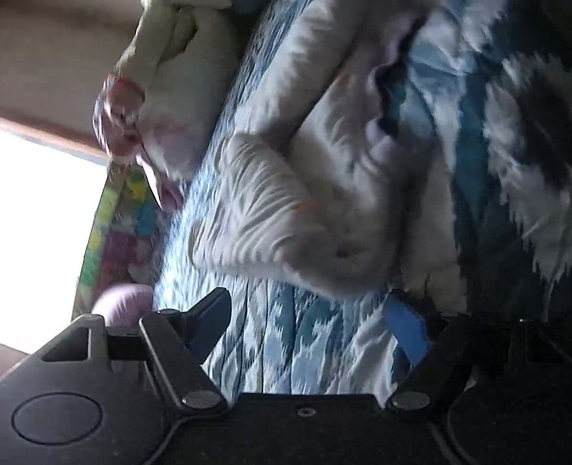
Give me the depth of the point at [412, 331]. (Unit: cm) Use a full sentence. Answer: From the lens, the point at [412, 331] is about 10.0 cm away.
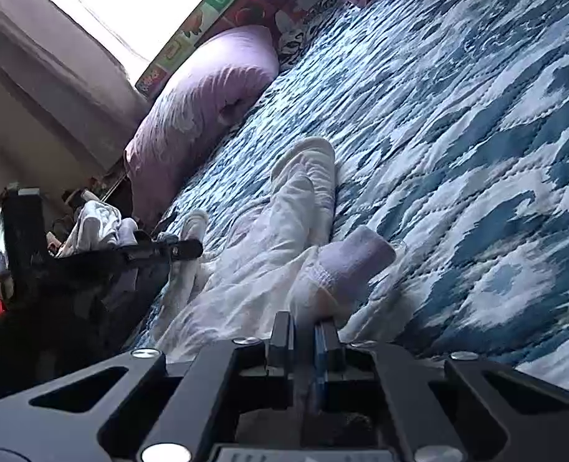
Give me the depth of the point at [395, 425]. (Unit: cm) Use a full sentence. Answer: From the lens, the point at [395, 425] is about 6.4 cm away.
